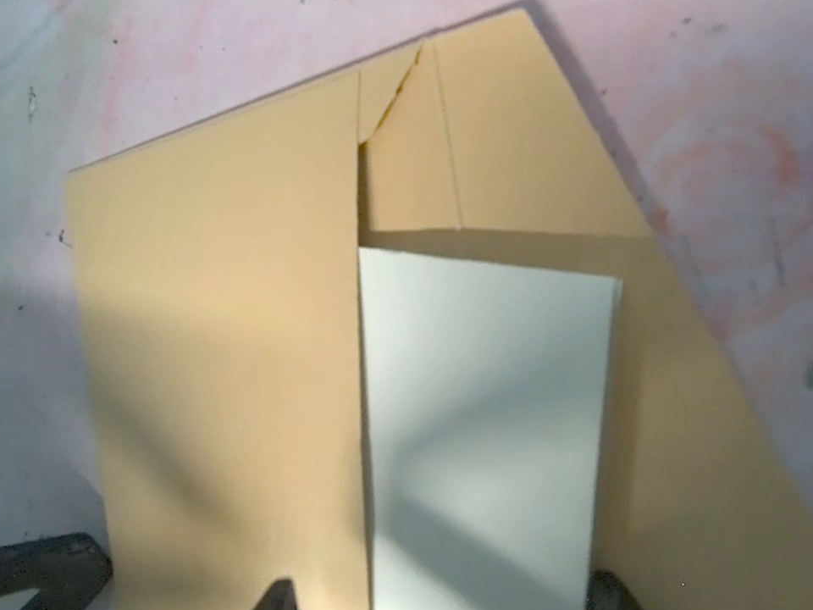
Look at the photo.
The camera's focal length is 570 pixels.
Would a block dropped immediately to the image-left of the letter crowd the space between the letter and the envelope?
yes
From the camera's angle, does the letter head right if it's pushed at the envelope?
no
